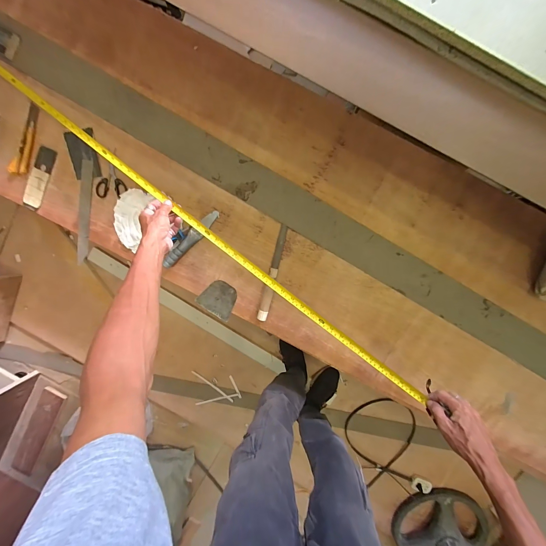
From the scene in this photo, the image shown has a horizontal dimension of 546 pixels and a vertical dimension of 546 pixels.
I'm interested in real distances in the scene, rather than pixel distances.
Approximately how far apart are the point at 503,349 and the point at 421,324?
0.256m

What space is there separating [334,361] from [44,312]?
134.9 cm

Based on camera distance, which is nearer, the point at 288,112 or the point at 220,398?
the point at 288,112

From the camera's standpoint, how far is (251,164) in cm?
67.8

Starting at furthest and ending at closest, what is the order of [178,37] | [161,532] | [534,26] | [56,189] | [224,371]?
[224,371], [56,189], [178,37], [534,26], [161,532]

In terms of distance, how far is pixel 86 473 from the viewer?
18.5 centimetres

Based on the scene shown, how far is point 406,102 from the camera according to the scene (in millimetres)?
409

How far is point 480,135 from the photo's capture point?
408 millimetres

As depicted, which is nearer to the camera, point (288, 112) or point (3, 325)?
point (288, 112)

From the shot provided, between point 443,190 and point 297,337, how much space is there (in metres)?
0.538

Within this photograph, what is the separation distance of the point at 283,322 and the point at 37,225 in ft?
3.834

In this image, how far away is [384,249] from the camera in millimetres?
693

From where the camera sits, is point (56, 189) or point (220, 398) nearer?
point (56, 189)

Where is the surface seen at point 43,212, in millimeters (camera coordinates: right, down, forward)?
(-651, -170, 736)

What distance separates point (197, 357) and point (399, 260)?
91.5 cm

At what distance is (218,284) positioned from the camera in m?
0.730

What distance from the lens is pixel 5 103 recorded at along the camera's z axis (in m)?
0.724

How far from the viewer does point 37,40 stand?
67.5 centimetres

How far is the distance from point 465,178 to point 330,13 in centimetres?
49.4

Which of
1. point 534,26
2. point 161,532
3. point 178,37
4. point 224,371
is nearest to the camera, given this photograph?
point 161,532

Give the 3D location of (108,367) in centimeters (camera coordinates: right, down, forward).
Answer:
(-18.1, 10.4, 28.6)

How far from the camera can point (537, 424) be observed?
739mm

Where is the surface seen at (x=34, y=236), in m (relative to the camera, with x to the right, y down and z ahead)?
(-1.060, -0.160, 1.150)
